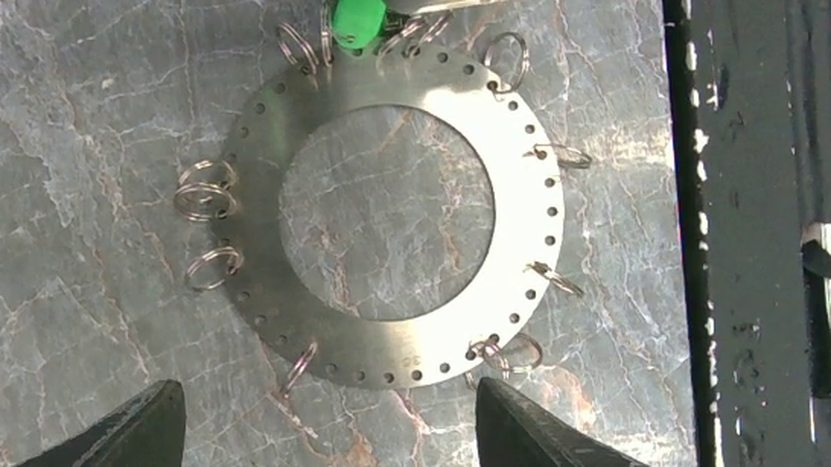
> I want to know the distance between the gripper fingertips and the green key near x=359, y=12. A rough figure will do.
166 mm
